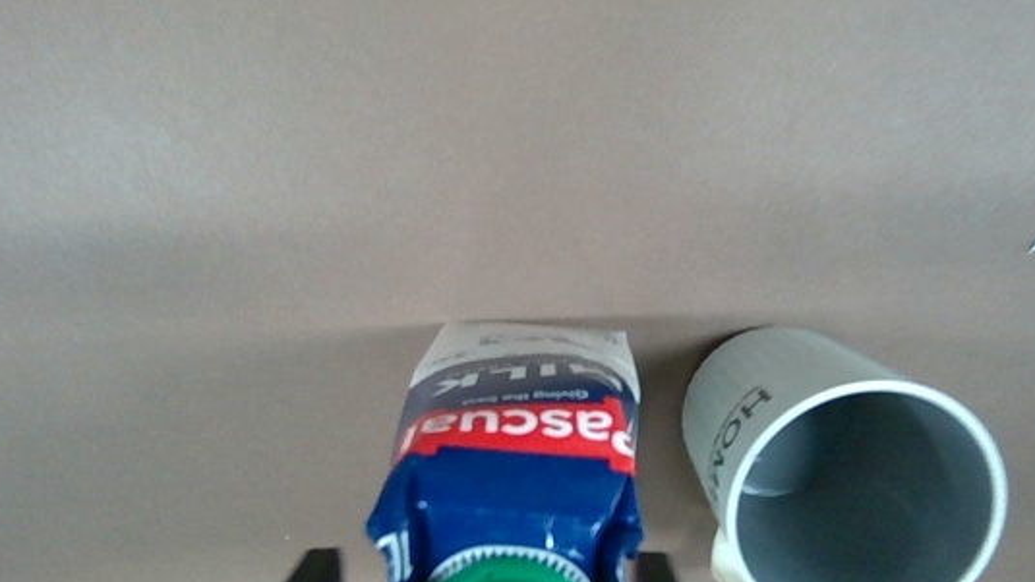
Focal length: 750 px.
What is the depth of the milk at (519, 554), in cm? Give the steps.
True size ≈ 4.5 cm
Opposite edges: (382, 556), (637, 553)
Apparent size = sqrt((637 - 382)^2 + (556 - 553)^2) = 255 px
Distance from the camera = focal length * true size / apparent size = 750 * 4.5 / 255 = 13.2 cm
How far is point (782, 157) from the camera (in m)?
0.29
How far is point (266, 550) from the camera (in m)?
0.33
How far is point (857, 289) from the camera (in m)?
0.30
